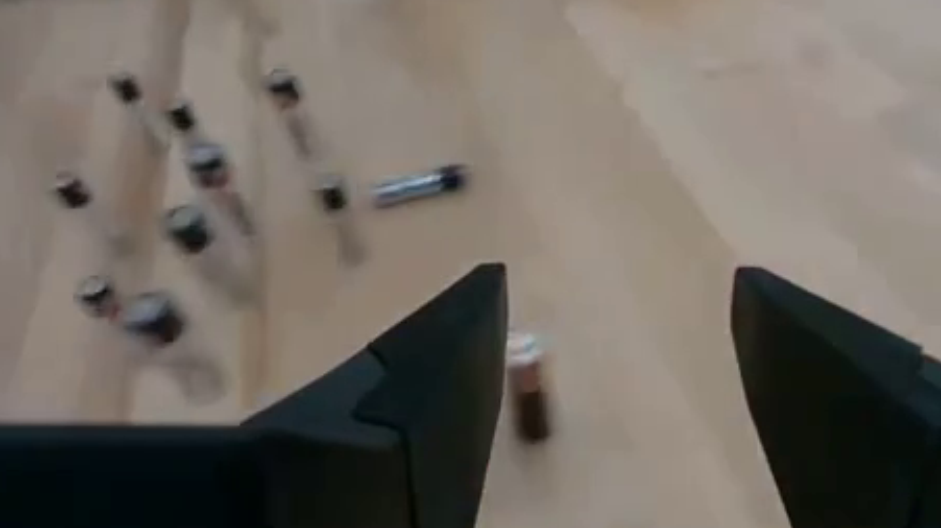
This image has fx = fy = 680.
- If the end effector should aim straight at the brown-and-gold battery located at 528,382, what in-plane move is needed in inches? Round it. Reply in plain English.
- 1 inch to the left and 3 inches down in the gripper's own frame.
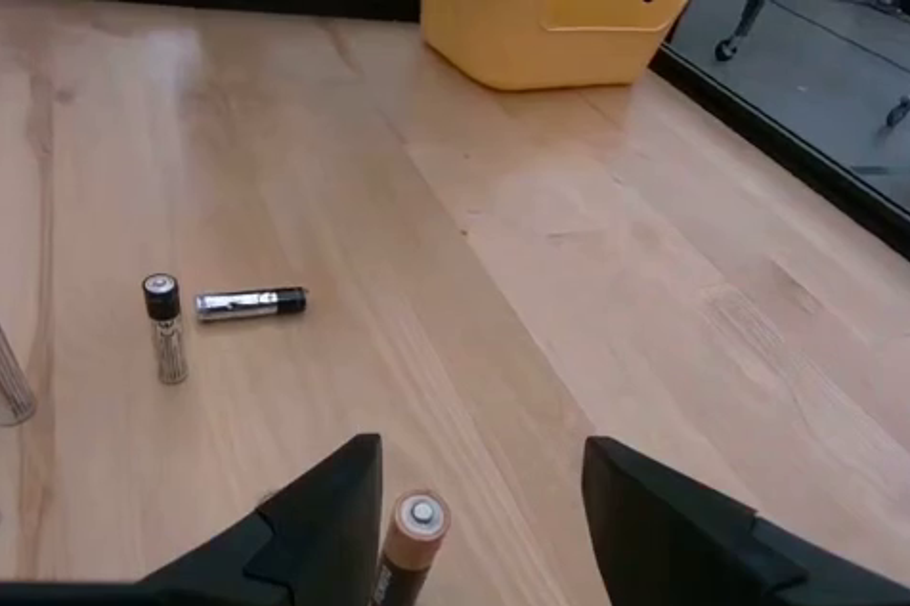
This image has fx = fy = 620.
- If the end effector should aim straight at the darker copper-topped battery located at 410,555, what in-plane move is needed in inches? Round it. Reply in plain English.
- 1 inch to the left and 2 inches down in the gripper's own frame.
